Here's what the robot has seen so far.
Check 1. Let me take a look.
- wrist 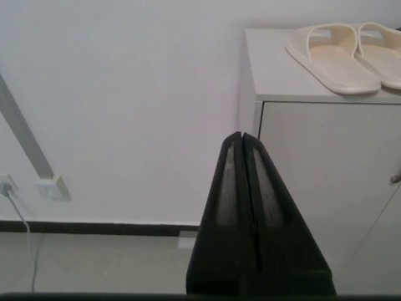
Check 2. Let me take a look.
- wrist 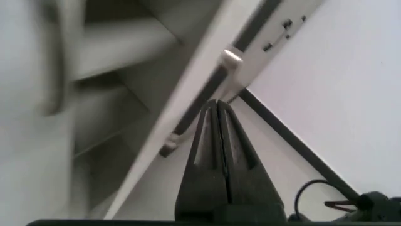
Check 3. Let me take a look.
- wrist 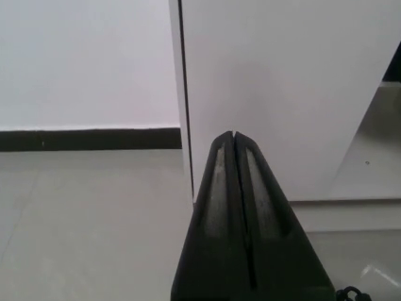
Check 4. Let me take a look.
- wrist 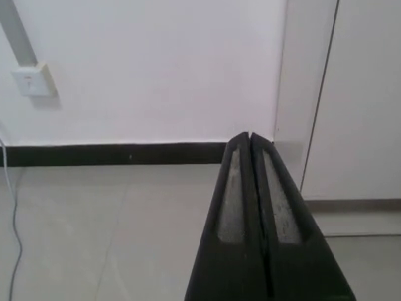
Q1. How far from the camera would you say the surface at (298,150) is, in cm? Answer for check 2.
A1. Approx. 106cm

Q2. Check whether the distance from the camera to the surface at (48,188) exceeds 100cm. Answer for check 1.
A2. No

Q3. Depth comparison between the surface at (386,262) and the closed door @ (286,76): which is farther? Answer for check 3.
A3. The surface at (386,262)

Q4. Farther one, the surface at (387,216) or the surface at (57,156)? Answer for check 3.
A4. The surface at (57,156)

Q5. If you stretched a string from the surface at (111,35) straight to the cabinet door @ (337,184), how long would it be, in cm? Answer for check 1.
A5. Approx. 45cm

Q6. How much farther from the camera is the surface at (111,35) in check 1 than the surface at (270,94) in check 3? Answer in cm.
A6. 17cm

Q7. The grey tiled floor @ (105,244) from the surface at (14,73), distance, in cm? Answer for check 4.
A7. Approx. 36cm

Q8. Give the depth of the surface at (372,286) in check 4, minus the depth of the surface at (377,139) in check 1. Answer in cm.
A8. 23cm

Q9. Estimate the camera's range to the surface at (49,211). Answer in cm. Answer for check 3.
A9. Approx. 60cm

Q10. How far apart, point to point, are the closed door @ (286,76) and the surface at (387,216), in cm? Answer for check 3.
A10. Approx. 43cm

